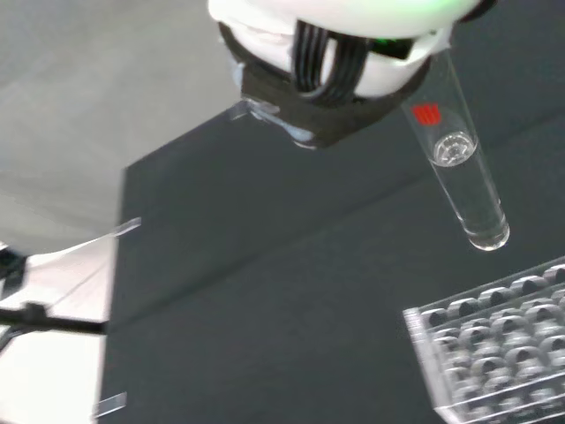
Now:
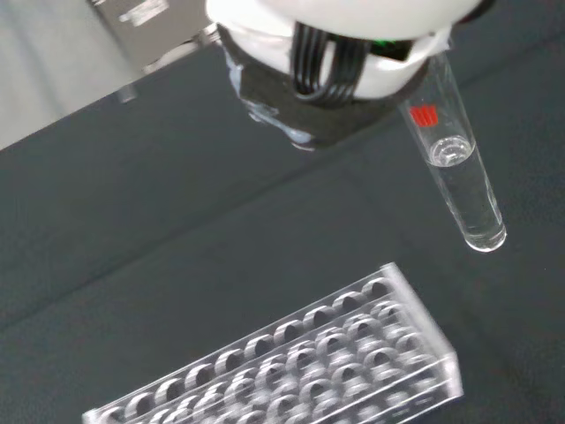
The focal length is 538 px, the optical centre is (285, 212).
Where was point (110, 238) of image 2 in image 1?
[386, 164]
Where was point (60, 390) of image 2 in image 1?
[355, 297]
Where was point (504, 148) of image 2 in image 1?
out of view
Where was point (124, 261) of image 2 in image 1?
[403, 185]
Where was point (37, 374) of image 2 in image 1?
[331, 282]
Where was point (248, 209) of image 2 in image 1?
[540, 135]
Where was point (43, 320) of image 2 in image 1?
[330, 235]
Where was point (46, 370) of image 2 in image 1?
[339, 278]
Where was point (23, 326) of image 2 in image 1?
[312, 240]
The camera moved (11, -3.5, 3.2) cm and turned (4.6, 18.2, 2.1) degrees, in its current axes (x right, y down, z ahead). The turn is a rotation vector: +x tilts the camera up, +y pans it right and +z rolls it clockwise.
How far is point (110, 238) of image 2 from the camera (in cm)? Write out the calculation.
In image 1: (386, 164)
Lens distortion: small
Without the rotation = (386, 164) rotated by (-4.6, -18.2, -2.1) degrees = (212, 207)
Shift in x = 212 - 110 = 102 px
Pixels from centre = 212 - 285 = -73 px
Depth = (focal length * move right - pixels from centre * move ahead) / shift = (538 * 11 - (-73) * 3.2) / 102 = (5918 - (-233.6)) / 102 = 6151.6 / 102 = 60.3 cm
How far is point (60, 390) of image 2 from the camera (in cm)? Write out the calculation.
In image 1: (355, 297)
Lens distortion: small
Without the rotation = (355, 297) rotated by (-4.6, -18.2, -2.1) degrees = (186, 344)
Shift in x = 186 - 60 = 126 px
Pixels from centre = 186 - 285 = -99 px
Depth = (focal length * move right - pixels from centre * move ahead) / shift = (538 * 11 - (-99) * 3.2) / 126 = (5918 - (-316.8)) / 126 = 6234.8 / 126 = 49.5 cm
